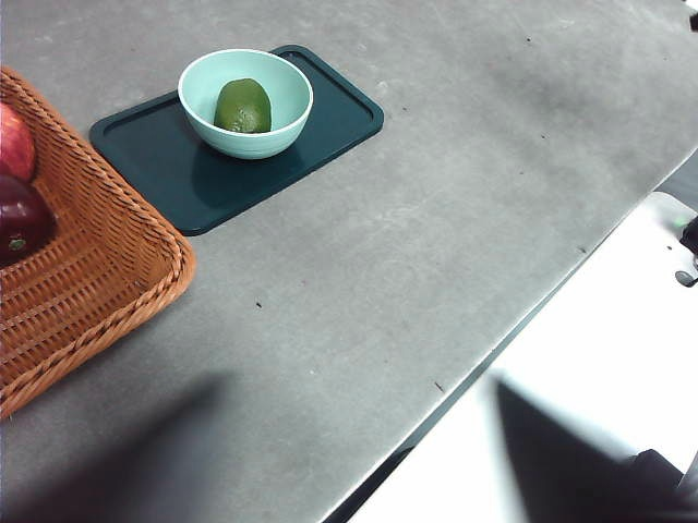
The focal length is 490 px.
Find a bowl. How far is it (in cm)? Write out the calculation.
Location: (287, 86)
Opposite edges: (182, 104), (312, 104)
Span in pixels = 312 - 182 = 130 px
Physical span ≈ 12.0 cm
Depth = focal length · physical span / span in pixels = 490 · 12.0 / 130 = 45.2 cm
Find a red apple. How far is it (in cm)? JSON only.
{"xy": [17, 155], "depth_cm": 38.5}
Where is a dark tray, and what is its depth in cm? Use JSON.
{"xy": [200, 187], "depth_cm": 46.0}
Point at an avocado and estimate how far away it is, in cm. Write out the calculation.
Location: (243, 108)
Opposite edges: (217, 105), (269, 105)
Span in pixels = 269 - 217 = 52 px
Physical span ≈ 4.9 cm
Depth = focal length · physical span / span in pixels = 490 · 4.9 / 52 = 46.2 cm
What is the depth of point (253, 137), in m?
0.446
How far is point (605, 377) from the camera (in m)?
0.418
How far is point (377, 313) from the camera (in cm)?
41.5
